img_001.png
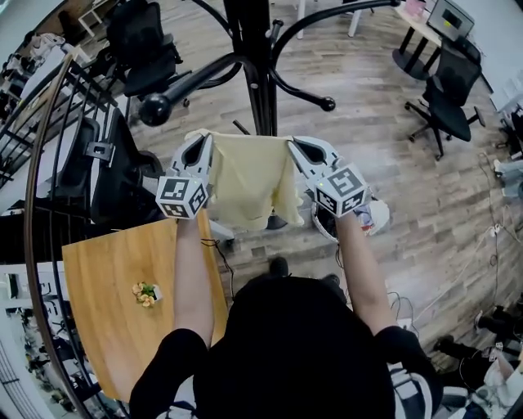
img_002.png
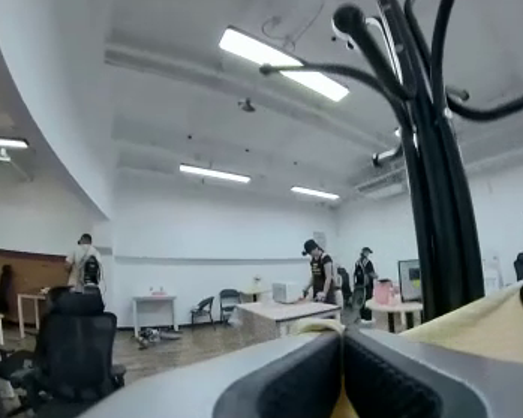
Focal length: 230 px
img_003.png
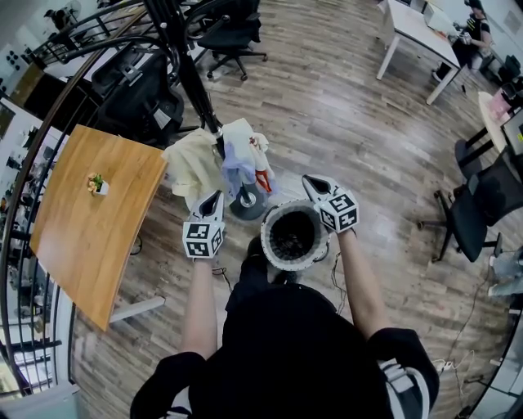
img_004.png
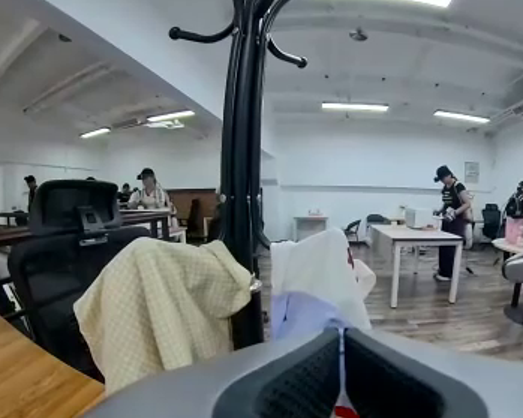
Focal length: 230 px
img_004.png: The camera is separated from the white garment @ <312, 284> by 0.25 m.
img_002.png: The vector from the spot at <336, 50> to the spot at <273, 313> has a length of 3.04 m.
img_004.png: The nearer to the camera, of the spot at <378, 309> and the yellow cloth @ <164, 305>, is the yellow cloth @ <164, 305>.
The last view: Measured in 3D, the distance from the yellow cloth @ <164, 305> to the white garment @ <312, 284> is 0.16 m.
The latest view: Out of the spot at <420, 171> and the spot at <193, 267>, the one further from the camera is the spot at <420, 171>.
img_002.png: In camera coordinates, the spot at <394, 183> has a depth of 4.06 m.
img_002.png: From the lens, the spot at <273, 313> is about 2.20 m away.
